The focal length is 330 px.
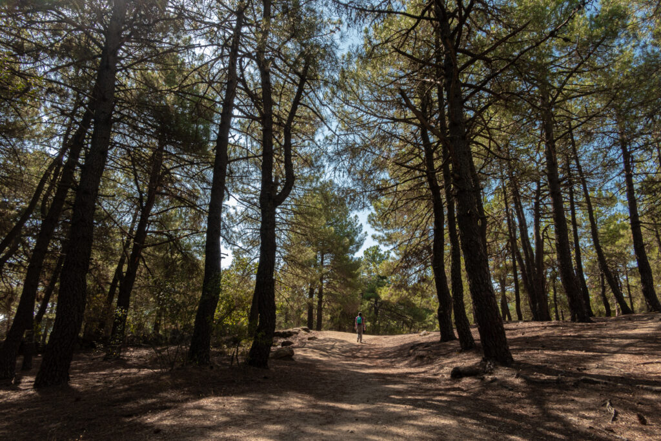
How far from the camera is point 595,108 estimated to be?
35.2ft

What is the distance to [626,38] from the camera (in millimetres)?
8281

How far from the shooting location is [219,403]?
15.0ft

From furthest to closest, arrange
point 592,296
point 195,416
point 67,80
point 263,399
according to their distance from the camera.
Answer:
point 592,296 > point 67,80 > point 263,399 > point 195,416

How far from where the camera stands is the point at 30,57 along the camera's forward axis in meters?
6.73

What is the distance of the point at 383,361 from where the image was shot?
34.9 ft

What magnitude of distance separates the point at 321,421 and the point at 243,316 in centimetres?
334

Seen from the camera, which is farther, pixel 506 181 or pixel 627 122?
pixel 506 181

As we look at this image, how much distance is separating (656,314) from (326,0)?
40.5 ft

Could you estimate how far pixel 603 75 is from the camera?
962 centimetres

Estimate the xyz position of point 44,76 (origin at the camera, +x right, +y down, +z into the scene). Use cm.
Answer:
(-634, -320, 732)

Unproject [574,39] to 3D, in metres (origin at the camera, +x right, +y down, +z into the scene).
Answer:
(6.71, -4.99, 9.07)

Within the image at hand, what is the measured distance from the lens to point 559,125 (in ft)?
28.0

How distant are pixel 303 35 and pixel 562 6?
19.7ft

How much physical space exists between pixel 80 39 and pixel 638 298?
139 feet

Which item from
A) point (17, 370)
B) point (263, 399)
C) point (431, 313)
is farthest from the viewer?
point (431, 313)

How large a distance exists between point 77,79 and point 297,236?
8374mm

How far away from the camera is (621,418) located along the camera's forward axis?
3.62 metres

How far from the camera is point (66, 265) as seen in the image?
639 centimetres

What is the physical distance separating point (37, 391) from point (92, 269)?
6639 mm

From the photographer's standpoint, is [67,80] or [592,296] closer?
[67,80]

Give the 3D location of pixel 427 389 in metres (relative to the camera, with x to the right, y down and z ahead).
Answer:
(1.74, 3.02, 5.89)
